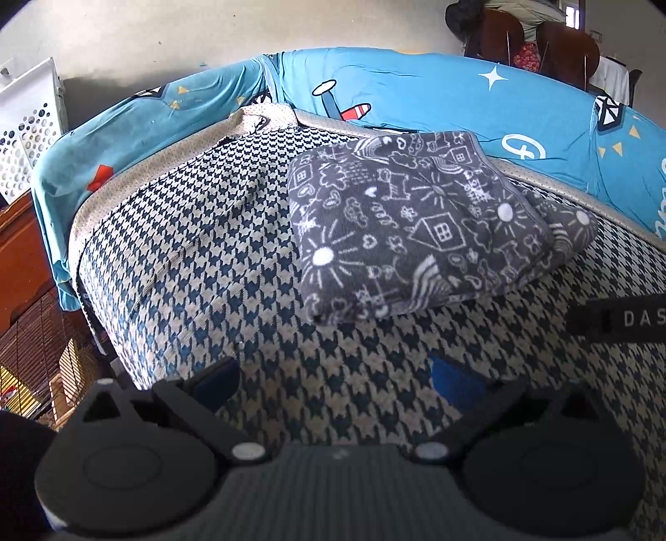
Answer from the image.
measured depth of pixel column 456, row 318 ... 25.2 cm
depth reading for pixel column 315, row 68 ... 54.3 cm
pixel column 456, row 318 distance from pixel column 350, row 388 ... 10.8 cm
